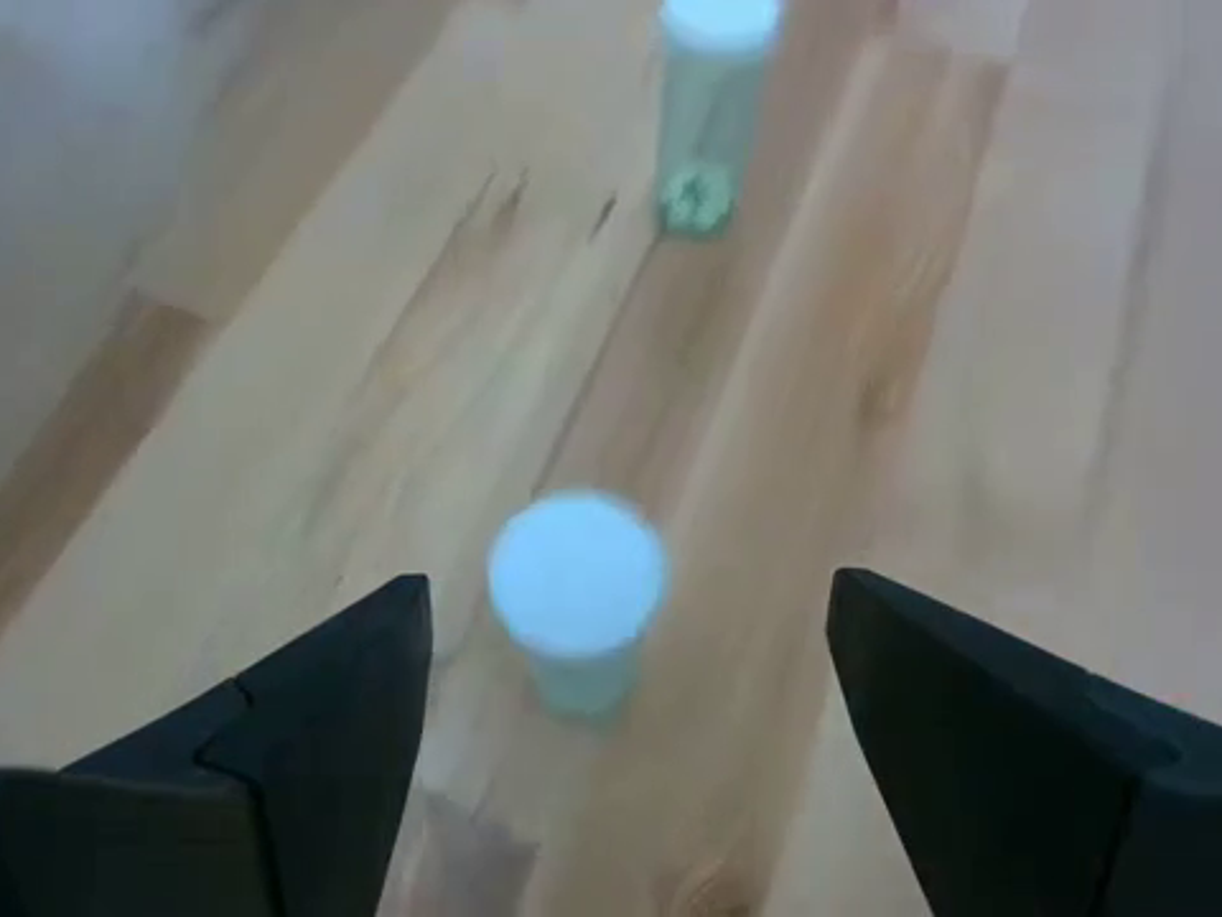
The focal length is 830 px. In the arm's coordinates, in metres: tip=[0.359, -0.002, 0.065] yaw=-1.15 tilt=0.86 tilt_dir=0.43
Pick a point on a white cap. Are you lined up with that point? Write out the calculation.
White cap: at (576, 556)
Spot straight below the gripper: (624, 636)
Error right in the image ≈ -0.007 m
Error up in the image ≈ 0.012 m
Image right, in the arm's axes = (cos(yaw), sin(yaw)) = (cos(-1.15), sin(-1.15)) = (0.408, -0.913)
Image up, in the arm's axes = (-sin(yaw), cos(yaw)) = (0.913, 0.408)
Move = error right × image right + error up × image up = -0.007 × (0.408, -0.913) + 0.012 × (0.913, 0.408) = (0.008, 0.011) m
New position = tip + move = (0.359, -0.002) + (0.008, 0.011) = (0.367, 0.009) m
Distance to move = √(0.008² + 0.011²) = 0.014 m
Lined up (within 0.02 m)? 0.014 < 0.02, so yes
